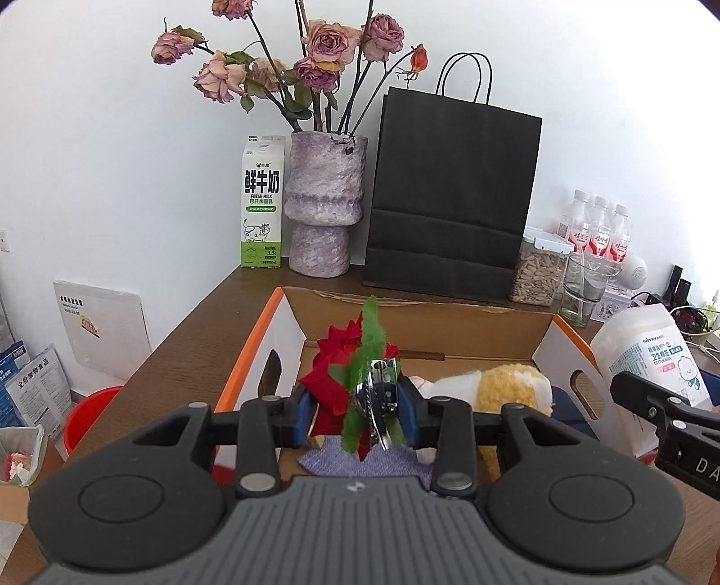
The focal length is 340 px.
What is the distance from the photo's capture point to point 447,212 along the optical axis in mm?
508

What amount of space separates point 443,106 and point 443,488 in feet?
1.75

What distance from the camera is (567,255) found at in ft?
1.70

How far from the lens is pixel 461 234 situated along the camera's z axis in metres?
0.52

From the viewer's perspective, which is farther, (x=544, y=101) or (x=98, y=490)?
(x=544, y=101)

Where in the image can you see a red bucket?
[90,413]

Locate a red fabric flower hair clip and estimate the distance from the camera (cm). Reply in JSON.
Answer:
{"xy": [330, 373], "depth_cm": 13.3}

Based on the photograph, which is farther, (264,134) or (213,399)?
(264,134)

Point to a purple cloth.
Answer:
(360, 465)

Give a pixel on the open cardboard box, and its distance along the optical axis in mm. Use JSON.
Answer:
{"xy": [418, 310], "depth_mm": 363}

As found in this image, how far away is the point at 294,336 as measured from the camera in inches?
13.83

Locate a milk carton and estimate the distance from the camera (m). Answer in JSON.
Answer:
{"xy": [262, 202], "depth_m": 0.541}

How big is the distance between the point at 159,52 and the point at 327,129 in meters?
0.30

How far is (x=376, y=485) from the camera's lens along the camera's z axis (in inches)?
2.30

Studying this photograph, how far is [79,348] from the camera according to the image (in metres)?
0.88

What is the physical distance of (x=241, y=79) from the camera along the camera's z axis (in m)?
0.36

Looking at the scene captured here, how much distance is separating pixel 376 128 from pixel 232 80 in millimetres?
276

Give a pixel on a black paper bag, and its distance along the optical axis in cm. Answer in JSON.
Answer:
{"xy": [450, 193], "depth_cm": 49.7}

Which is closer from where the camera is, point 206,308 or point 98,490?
point 98,490

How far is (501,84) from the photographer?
493 millimetres

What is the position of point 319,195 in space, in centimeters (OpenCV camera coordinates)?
(-5.9, -16.2, 49.8)

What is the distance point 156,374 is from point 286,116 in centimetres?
40.4

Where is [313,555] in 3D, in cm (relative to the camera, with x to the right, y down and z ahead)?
(-0.7, 3.9, 4.0)
